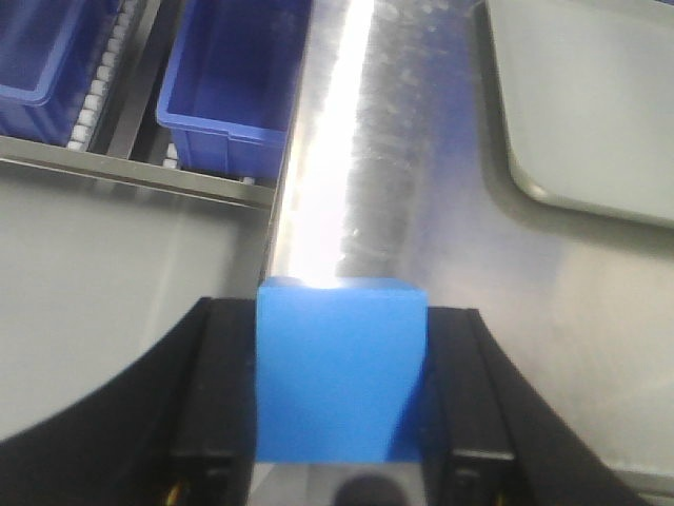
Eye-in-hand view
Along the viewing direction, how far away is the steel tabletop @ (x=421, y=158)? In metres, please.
0.32 meters
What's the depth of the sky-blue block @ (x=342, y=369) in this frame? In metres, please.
0.10 meters
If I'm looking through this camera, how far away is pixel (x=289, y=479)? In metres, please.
0.21 meters
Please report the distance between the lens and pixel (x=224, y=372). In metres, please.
0.09 meters
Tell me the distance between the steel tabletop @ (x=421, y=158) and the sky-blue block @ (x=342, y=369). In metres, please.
0.23 meters
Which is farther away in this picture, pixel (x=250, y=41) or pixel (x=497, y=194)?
pixel (x=250, y=41)
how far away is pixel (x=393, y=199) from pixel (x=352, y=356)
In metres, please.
0.20 meters
